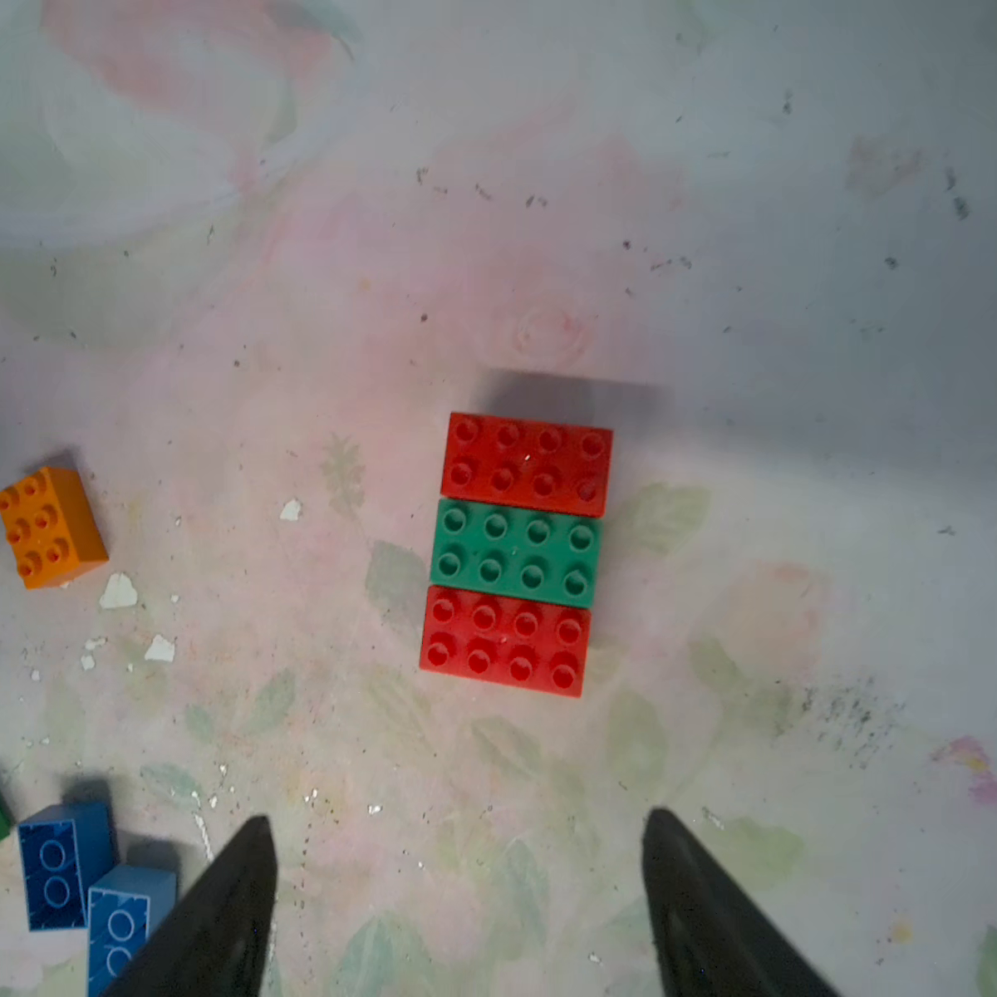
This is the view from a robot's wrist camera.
**In the camera's view, should the gripper head left or right to get from the blue lego brick located at <67, 846> to the green brick located at <505, 552>?**
Right.

**Someone sharing the camera's viewpoint is told to glance toward the blue lego brick located at <67, 846>. With 12 o'clock straight ahead, should they glance nearer 3 o'clock or 9 o'clock?**
9 o'clock.

**If the goal is to get the orange brick located at <51, 531> nearer the photo's vertical midline, should I tap its right or left side?**
Left.

**Using top-left origin pixel coordinates, which of the blue lego brick located at <67, 846> or the orange brick located at <51, 531> has the maximum vertical coordinate?**
The blue lego brick.

**Suppose the wrist-camera picture is spun 180 degrees. Of the blue lego brick located at <67, 846> or the orange brick located at <51, 531>, which ends up closer to the image's bottom?**
The orange brick.

**If the photo is rotated 180 degrees, on which side of the green brick located at <505, 552> does the orange brick located at <51, 531> appear, left or right?**
Right.

